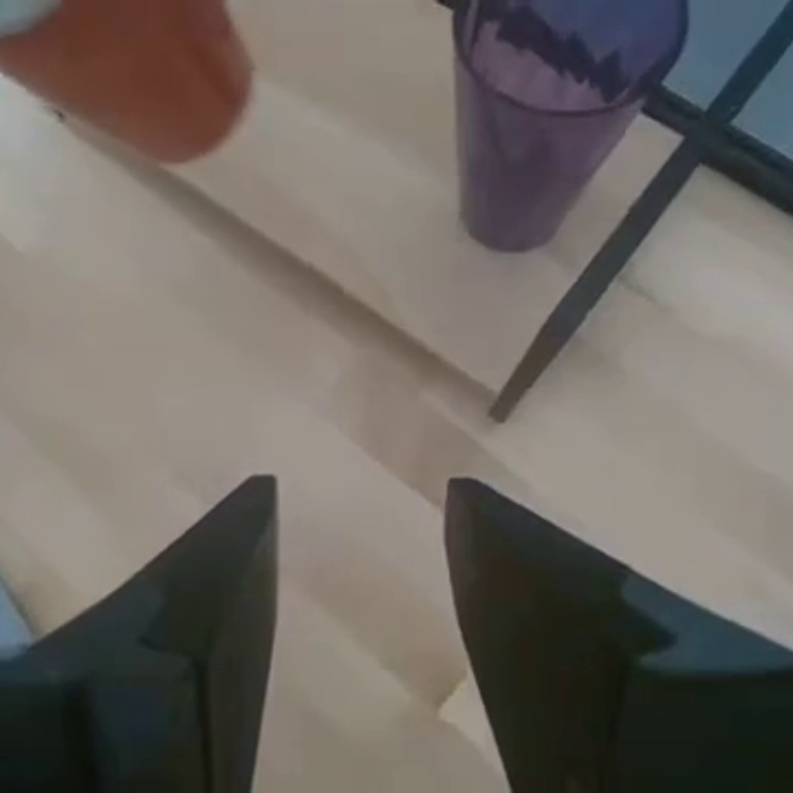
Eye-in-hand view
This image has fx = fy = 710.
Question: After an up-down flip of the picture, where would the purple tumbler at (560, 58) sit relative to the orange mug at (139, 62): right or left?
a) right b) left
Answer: a)

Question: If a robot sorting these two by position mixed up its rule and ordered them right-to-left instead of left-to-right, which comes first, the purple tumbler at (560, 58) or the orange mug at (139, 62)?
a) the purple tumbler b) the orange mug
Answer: a)

